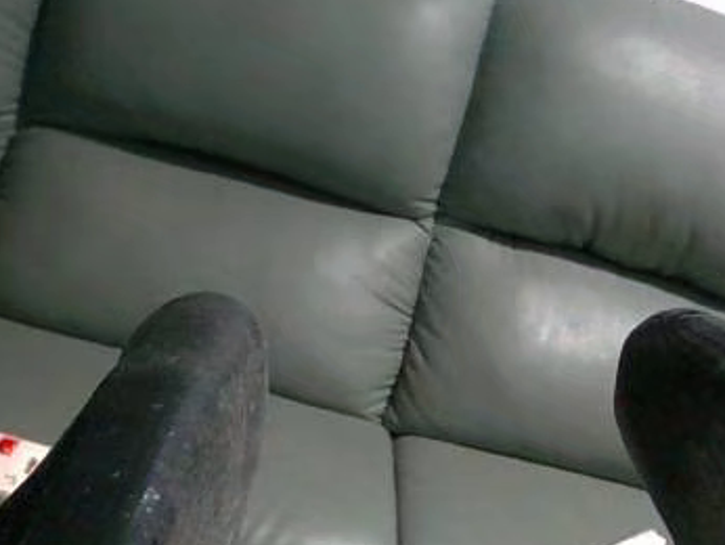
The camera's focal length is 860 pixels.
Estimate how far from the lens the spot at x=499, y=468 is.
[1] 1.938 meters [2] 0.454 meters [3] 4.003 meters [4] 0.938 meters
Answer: [4] 0.938 meters
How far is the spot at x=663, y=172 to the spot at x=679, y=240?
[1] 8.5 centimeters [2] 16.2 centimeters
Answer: [1] 8.5 centimeters
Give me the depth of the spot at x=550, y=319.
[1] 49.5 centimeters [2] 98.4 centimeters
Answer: [2] 98.4 centimeters
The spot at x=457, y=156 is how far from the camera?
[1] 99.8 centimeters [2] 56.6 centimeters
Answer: [1] 99.8 centimeters
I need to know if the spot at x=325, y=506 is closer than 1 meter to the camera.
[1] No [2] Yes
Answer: [2] Yes
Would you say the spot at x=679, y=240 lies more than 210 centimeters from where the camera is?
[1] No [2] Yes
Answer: [1] No
